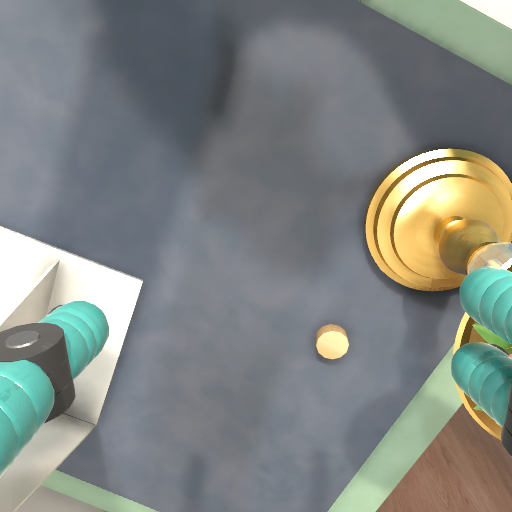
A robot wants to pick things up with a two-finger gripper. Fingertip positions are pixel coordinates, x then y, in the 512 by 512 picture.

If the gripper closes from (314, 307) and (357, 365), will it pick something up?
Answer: Yes

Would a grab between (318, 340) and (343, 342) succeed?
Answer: No

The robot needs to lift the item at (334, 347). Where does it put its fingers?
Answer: [[305, 343], [358, 334]]

